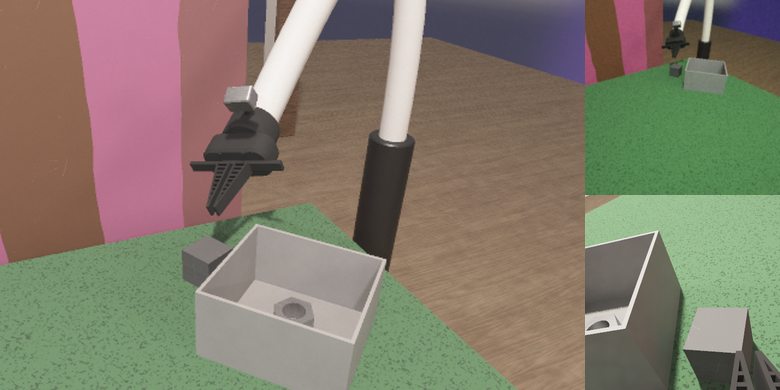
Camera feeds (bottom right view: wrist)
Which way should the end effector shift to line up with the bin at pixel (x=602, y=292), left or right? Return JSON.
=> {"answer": "left"}
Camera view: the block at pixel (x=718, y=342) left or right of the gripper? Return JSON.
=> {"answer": "left"}
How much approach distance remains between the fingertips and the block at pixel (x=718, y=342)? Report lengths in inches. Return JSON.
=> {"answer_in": 1.5}
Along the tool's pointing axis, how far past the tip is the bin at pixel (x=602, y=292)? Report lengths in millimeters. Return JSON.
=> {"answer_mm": 171}
